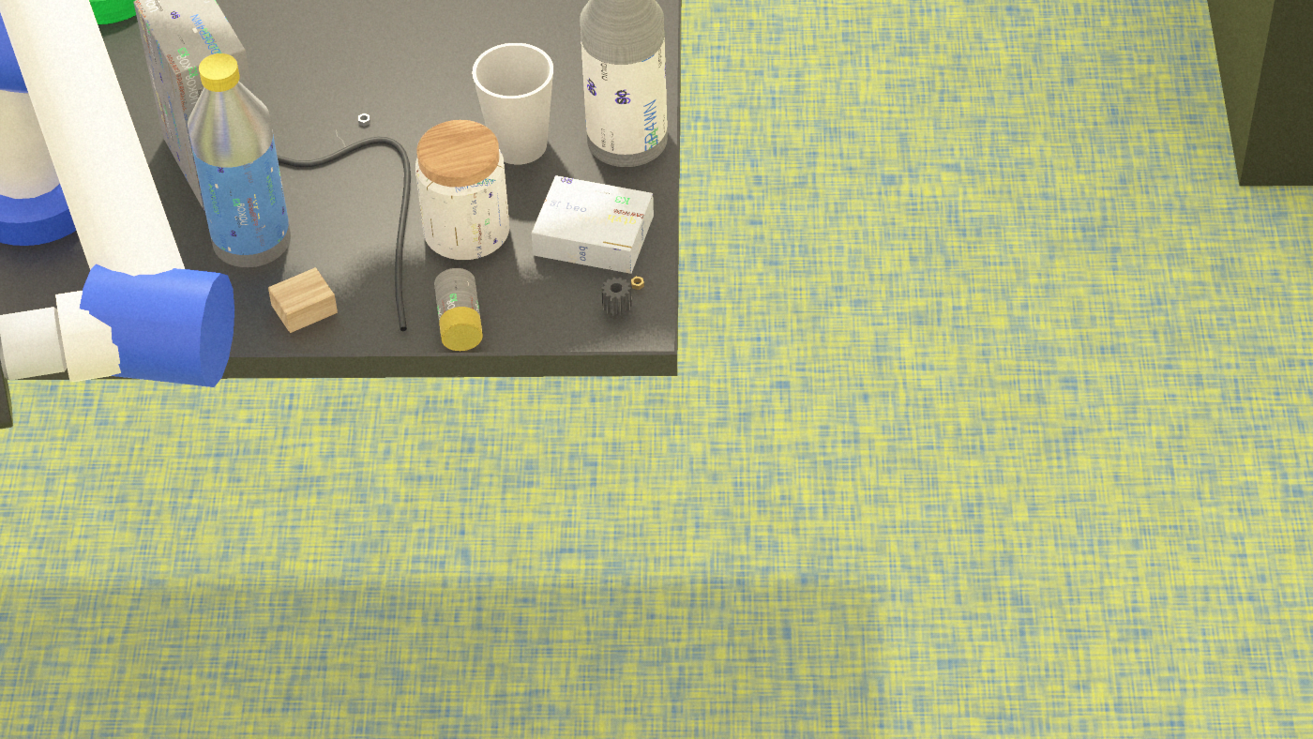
the cup at column 516, row 98 depth (m) = 2.30
the bottle at column 237, row 168 depth (m) = 2.21
the battery at column 458, row 309 depth (m) = 2.22
the spot at column 19, row 123 depth (m) = 2.25
the spot at column 897, row 264 depth (m) = 3.24
the spot at column 755, row 364 depth (m) = 3.15
the spot at column 139, row 66 distance from lens (m) = 2.46
